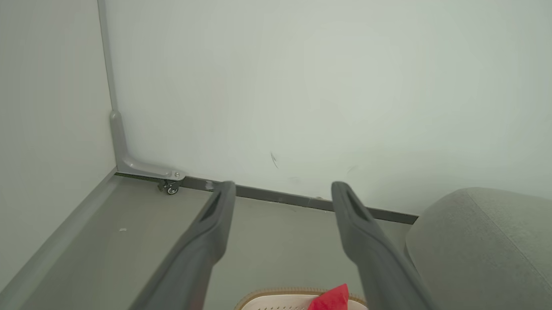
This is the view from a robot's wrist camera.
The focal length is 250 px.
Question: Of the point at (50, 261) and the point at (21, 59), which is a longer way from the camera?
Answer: The point at (50, 261).

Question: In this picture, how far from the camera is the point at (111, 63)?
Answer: 65.7 centimeters.

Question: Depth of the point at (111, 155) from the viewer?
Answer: 72.8 centimeters.

